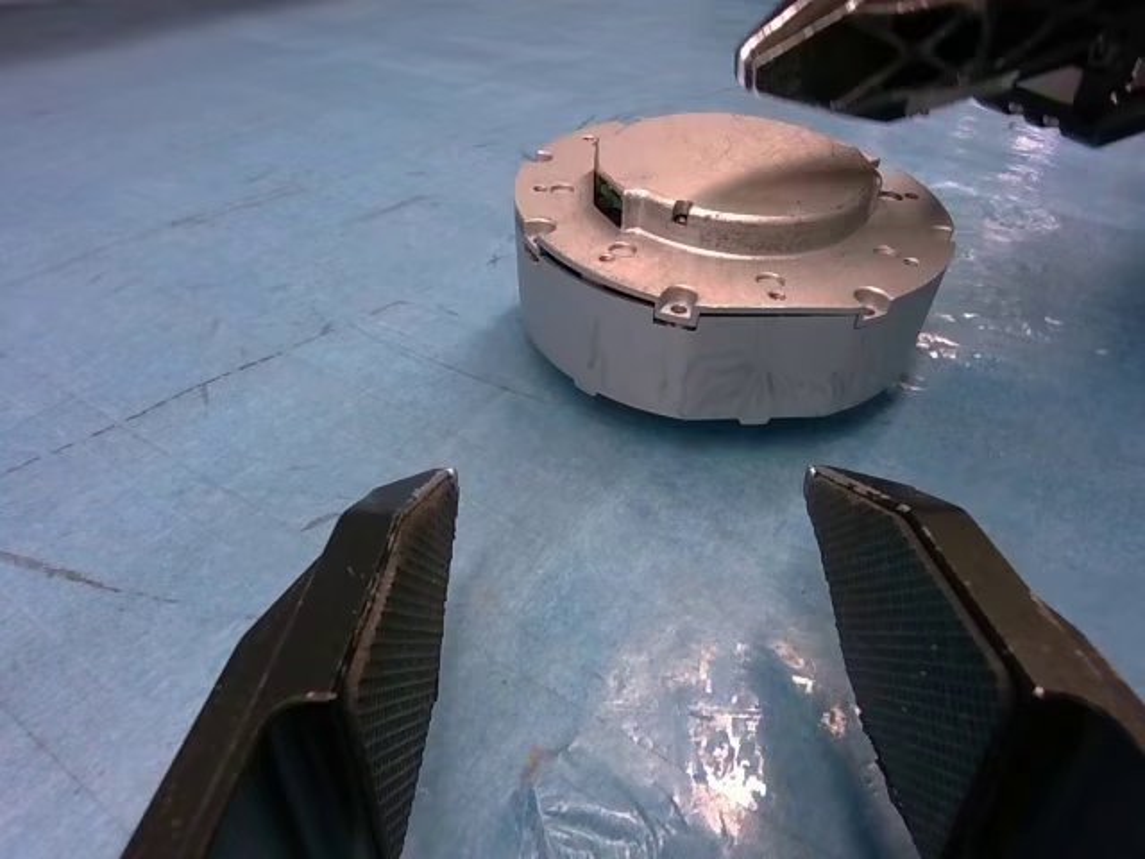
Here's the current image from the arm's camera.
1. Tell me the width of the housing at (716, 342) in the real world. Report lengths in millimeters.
86 millimeters
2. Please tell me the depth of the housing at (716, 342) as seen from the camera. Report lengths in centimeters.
12.8 centimeters
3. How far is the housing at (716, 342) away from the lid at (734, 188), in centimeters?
3.5 centimeters
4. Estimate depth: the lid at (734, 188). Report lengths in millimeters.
140 millimeters
